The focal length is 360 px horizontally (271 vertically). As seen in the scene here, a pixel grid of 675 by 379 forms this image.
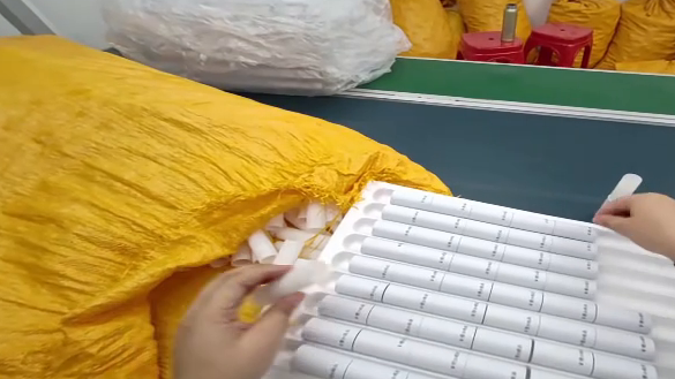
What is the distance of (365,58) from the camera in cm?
78.9

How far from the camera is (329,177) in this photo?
1.575ft

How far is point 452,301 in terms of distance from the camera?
355mm

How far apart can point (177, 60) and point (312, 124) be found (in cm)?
41.0

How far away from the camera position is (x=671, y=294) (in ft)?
0.97

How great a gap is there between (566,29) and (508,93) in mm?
1338

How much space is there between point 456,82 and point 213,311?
0.83 m

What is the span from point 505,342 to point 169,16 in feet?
2.89

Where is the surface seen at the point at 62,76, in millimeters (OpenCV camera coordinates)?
(-376, -222, 668)

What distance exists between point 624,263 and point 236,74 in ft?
2.67

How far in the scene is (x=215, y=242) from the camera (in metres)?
0.49

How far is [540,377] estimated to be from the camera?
28.1 cm

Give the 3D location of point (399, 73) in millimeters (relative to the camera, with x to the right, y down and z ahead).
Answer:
(156, -402, 929)

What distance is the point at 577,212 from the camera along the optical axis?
399mm

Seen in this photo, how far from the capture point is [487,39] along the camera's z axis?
5.034ft

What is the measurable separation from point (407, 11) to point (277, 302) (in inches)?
75.22

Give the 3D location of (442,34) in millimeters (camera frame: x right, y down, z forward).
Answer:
(538, -1113, 1827)

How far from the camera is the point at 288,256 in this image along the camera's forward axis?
46.7cm
